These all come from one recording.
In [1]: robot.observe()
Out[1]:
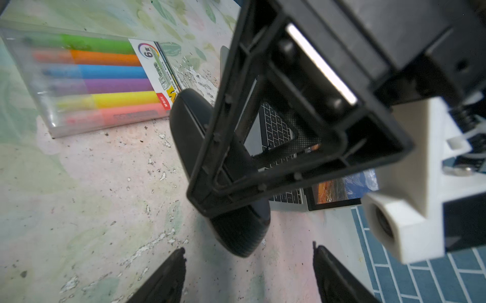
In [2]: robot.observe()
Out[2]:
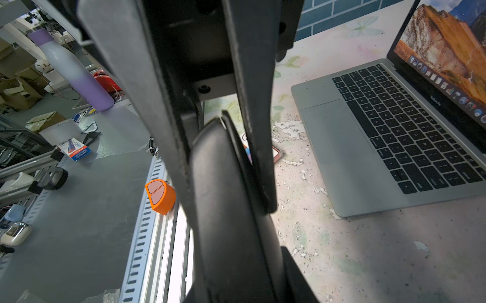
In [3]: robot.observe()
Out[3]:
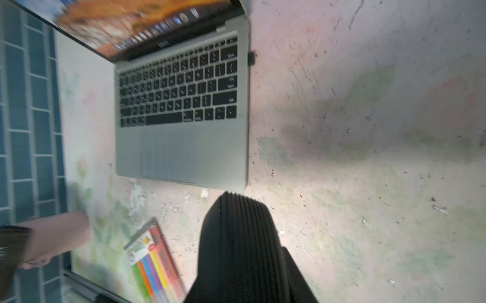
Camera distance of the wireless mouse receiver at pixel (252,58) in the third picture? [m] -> 0.227 meters
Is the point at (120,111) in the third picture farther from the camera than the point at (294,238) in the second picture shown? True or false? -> true
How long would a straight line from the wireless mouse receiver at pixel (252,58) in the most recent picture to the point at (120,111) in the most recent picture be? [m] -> 0.296 meters
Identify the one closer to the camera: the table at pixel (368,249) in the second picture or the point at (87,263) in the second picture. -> the table at pixel (368,249) in the second picture
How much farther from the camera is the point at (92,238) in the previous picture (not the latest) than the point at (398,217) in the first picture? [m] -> 0.285 meters
